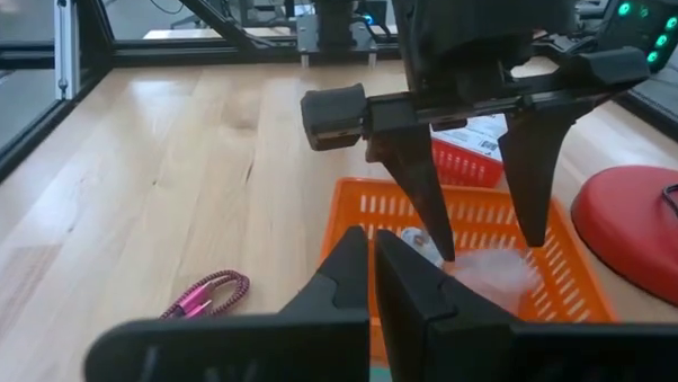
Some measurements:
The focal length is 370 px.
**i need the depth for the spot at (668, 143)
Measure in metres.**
0.418

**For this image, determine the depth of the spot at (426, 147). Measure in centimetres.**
19.2

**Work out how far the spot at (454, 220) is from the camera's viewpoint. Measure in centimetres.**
27.1

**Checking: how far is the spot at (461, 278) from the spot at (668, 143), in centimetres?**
37.6

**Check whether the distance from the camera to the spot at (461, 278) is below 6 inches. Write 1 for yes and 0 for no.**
0

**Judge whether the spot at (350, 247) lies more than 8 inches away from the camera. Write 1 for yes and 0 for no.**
0

